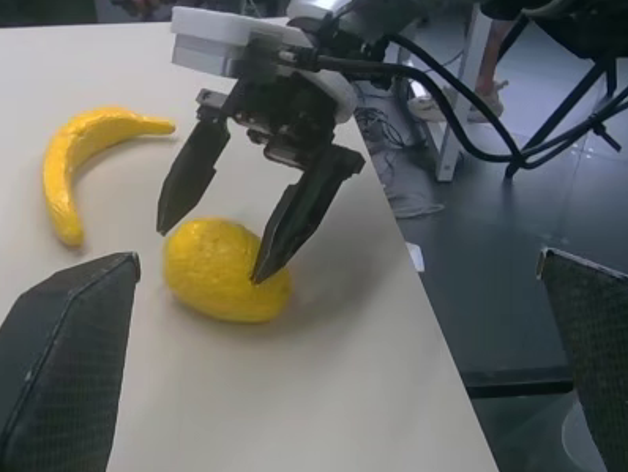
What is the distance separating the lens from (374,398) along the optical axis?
313mm

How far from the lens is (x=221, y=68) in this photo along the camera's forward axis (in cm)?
29.0

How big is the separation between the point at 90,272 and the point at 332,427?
23.3 cm

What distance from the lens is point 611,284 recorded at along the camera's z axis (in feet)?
0.284

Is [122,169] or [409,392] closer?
[409,392]

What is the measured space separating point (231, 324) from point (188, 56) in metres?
0.144

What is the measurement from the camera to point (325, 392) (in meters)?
0.313

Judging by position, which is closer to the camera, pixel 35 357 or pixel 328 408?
pixel 35 357

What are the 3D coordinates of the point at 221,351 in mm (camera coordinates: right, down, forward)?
(-49, 61, 328)

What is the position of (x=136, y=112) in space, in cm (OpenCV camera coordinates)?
(-15.1, -10.5, 51.9)

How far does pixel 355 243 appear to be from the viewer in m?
0.400

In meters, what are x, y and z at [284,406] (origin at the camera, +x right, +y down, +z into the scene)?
(-0.014, 0.083, 0.304)

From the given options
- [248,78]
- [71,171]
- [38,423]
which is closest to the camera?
[38,423]

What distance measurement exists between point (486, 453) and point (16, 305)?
0.870 feet

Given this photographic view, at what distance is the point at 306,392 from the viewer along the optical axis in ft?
1.023

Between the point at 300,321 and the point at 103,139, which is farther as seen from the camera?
the point at 103,139

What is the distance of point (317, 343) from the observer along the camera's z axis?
33.6 centimetres

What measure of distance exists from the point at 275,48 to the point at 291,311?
0.474ft

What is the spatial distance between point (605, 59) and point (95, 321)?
1.220 feet

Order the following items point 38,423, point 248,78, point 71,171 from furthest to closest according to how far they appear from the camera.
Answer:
point 71,171 > point 248,78 > point 38,423

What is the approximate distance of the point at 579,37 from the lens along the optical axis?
14.22 inches

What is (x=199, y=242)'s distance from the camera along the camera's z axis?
1.095 ft

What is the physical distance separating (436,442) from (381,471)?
0.103ft
